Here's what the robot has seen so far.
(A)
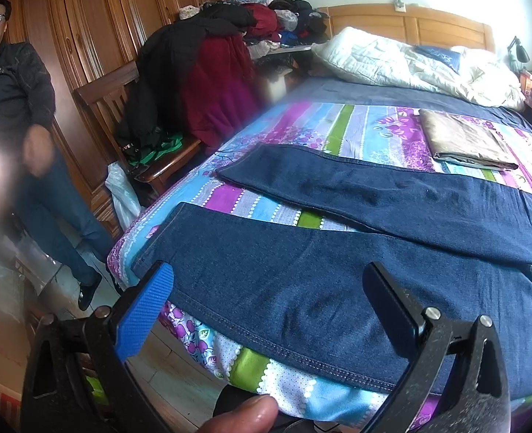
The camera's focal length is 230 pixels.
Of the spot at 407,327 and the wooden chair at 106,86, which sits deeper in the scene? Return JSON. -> {"value": "wooden chair at 106,86"}
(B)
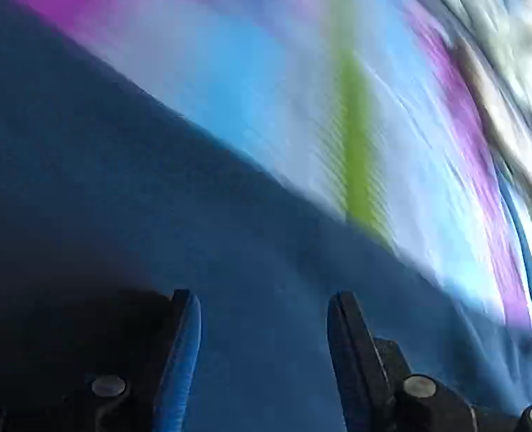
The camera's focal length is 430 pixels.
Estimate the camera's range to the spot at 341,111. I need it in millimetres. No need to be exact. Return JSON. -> {"value_mm": 275}
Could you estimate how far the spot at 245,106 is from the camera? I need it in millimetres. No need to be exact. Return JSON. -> {"value_mm": 204}
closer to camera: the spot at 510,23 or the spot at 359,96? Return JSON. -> {"value": "spot at 359,96"}
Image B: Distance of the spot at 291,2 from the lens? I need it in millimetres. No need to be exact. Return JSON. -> {"value_mm": 314}
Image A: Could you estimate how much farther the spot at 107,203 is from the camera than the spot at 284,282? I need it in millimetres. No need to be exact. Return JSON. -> {"value_mm": 724}
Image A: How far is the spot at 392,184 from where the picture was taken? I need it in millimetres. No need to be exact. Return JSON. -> {"value_mm": 403}
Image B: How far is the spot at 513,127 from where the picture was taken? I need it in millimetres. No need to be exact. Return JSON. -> {"value_mm": 689}
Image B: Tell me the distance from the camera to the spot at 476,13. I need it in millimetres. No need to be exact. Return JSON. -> {"value_mm": 1066}
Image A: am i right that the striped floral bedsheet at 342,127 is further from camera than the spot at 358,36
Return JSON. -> {"value": false}
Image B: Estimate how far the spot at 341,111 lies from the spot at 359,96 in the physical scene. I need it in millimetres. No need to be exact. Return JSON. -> {"value_mm": 47}
